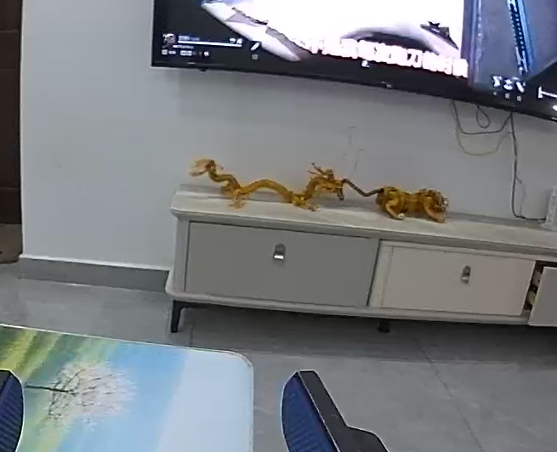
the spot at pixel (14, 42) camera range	2.14 m
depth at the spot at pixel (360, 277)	1.62 m
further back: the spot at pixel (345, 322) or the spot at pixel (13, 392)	The spot at pixel (345, 322)
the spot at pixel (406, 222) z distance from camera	1.68 m
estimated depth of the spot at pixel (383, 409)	1.36 m
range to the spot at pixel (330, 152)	1.79 m
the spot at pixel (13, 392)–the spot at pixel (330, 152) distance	1.73 m
